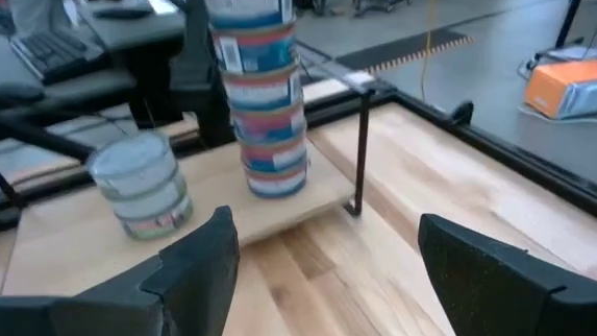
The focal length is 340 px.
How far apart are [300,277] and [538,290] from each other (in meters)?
0.35

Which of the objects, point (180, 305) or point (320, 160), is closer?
point (180, 305)

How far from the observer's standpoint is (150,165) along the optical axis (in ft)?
1.12

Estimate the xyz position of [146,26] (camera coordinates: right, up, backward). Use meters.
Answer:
(-0.351, 0.326, -0.778)

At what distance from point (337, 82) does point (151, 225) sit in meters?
0.56

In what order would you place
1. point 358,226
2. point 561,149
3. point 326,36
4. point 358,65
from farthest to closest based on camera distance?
point 326,36 → point 358,65 → point 561,149 → point 358,226

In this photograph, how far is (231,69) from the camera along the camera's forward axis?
332mm

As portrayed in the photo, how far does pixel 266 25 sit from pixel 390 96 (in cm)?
46.3

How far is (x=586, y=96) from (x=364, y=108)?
258.2cm

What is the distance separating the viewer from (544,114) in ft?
7.60

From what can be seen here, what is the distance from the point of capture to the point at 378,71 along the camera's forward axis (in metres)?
3.13

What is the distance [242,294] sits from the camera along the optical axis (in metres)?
0.38

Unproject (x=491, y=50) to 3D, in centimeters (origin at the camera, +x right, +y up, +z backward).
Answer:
(193.8, 117.8, -335.0)

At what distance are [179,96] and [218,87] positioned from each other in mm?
61

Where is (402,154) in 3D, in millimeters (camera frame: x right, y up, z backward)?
(174, 22, -562)

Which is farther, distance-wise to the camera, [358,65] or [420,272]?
[358,65]

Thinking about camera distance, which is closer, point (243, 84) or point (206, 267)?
point (206, 267)

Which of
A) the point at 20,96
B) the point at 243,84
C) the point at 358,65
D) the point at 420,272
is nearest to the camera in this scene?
the point at 243,84

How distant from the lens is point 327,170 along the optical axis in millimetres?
468

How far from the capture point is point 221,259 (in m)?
0.09

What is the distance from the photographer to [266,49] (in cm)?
31.4

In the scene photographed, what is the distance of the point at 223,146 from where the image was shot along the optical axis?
1.763ft
